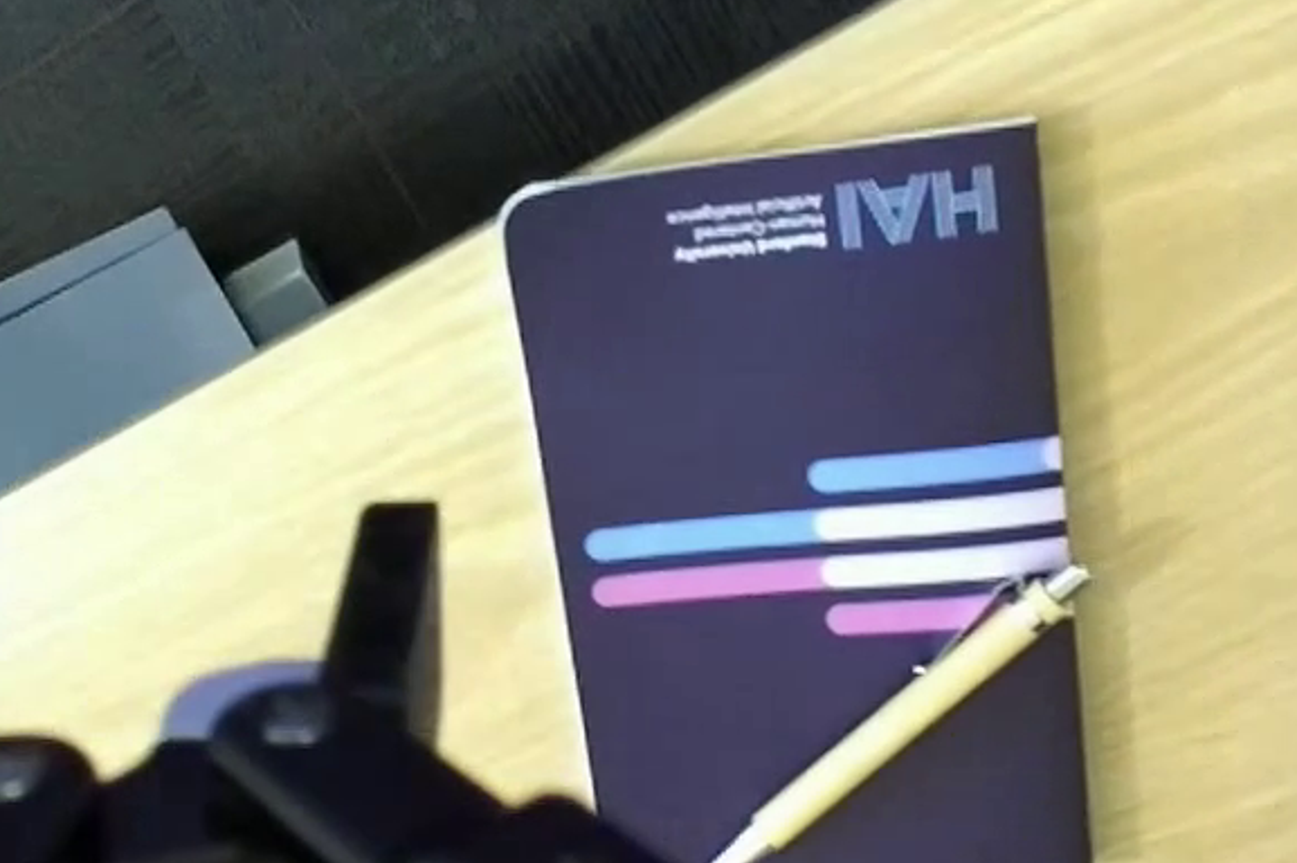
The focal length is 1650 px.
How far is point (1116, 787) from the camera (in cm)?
46.2
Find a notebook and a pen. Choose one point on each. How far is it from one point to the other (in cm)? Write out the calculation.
Notebook: at (747, 378), depth: about 43.0 cm
Pen: at (898, 724), depth: about 44.7 cm
Gap across the image: about 10.3 cm
Depth gap = 44.7 - 43.0 = 1.7 cm
Total distance = sqrt(gap across the image^2 + depth gap^2) = sqrt(10.3^2 + 1.7^2) = 10.4 cm
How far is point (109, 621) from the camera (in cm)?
49.5
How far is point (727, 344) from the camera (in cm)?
42.8
